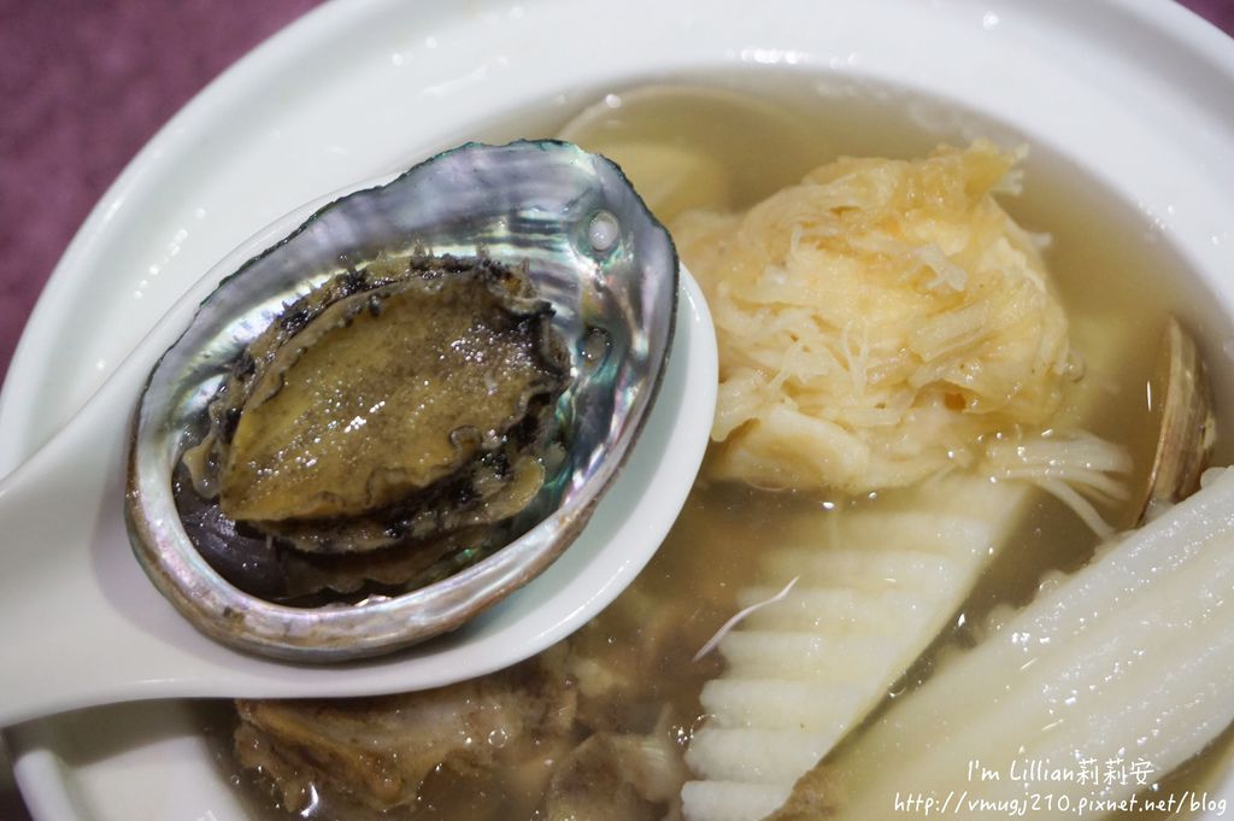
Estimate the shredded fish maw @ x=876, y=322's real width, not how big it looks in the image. 4.3 cm wide.
